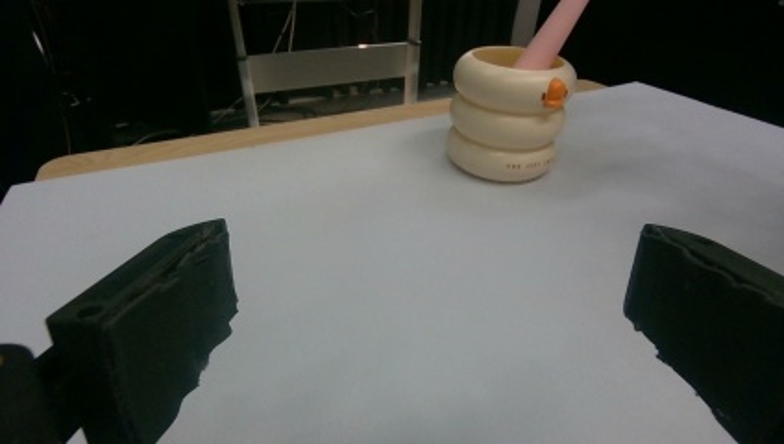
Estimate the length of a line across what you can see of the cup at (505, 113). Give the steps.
Real span ≈ 9.6 cm
Edge pixels: (452, 100), (561, 128)
Apparent span = √((561 − 452)² + (128 − 100)²) = 113 px
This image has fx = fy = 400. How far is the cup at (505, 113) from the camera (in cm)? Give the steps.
Depth = focal length × real span ÷ apparent span = 400 × 9.6 ÷ 113 = 34.0 cm
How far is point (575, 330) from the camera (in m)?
0.231
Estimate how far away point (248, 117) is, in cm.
167.5
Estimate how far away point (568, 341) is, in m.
0.224
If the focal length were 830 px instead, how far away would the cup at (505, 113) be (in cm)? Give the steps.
Depth = focal length × real span ÷ apparent span = 830 × 9.6 ÷ 113 = 70.5 cm
